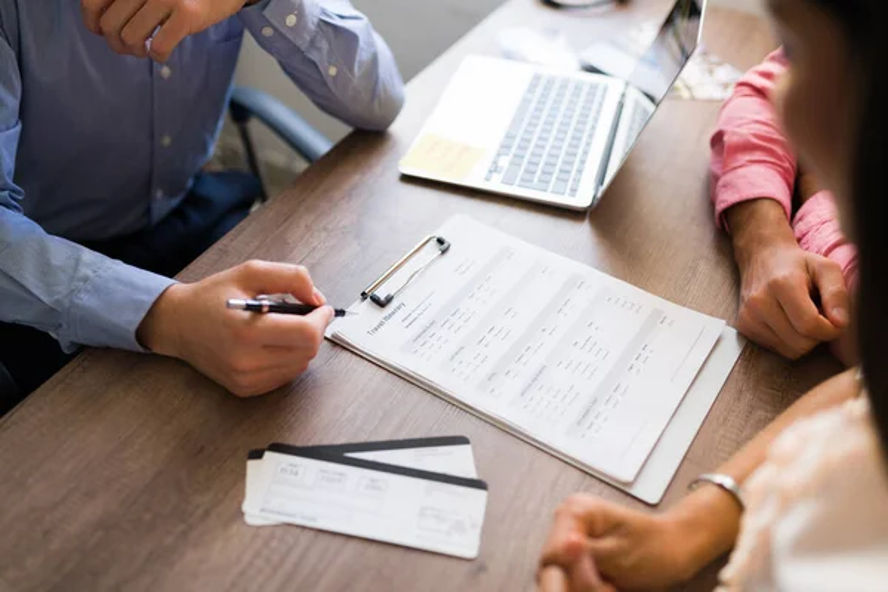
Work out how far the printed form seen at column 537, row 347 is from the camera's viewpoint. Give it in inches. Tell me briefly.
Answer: Measured from the camera, the printed form seen at column 537, row 347 is 35.5 in away.
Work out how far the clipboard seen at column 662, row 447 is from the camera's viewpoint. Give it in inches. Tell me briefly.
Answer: Measured from the camera, the clipboard seen at column 662, row 447 is 33.0 in away.
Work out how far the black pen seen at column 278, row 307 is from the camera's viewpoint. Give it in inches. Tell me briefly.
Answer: Measured from the camera, the black pen seen at column 278, row 307 is 34.7 in away.
